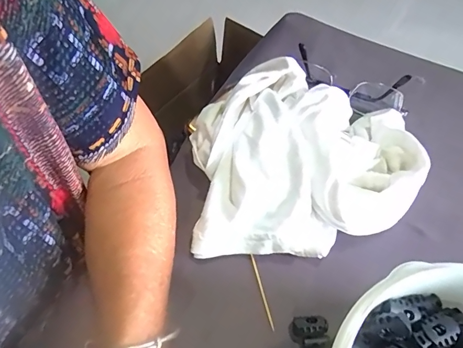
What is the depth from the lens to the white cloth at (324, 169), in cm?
31.8
